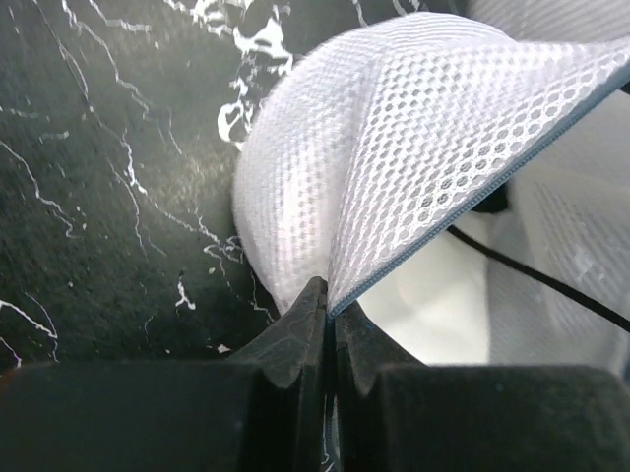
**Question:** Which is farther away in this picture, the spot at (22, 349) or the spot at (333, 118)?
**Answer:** spot at (22, 349)

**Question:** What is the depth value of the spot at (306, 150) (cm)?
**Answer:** 15.2

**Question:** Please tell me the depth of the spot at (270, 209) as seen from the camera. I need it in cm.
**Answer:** 16.2

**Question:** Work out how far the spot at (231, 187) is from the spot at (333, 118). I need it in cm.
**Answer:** 10.3

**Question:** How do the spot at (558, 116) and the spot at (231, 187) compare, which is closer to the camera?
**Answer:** spot at (558, 116)

